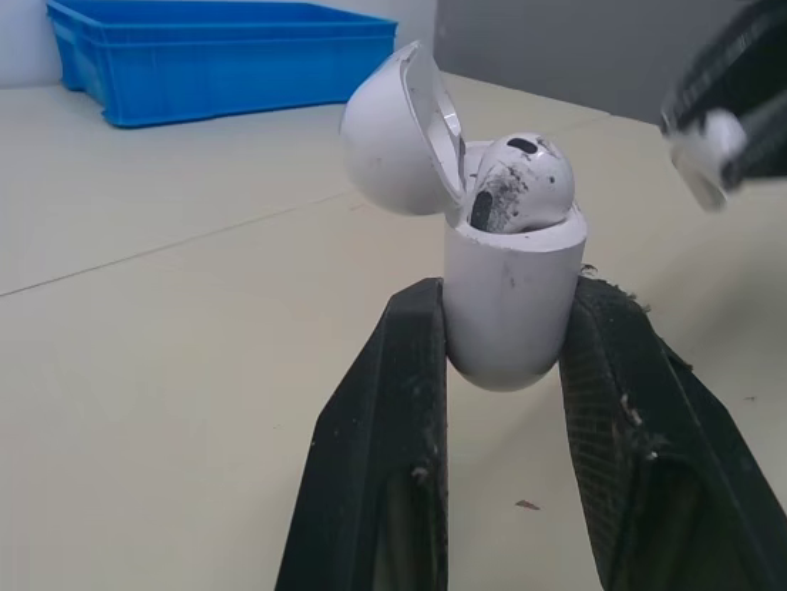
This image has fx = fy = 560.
camera to the earbud located at column 527, row 181 distance pls
Around 7.4 cm.
Hey, how wide's the earbud located at column 527, row 181?
1.3 cm, roughly.
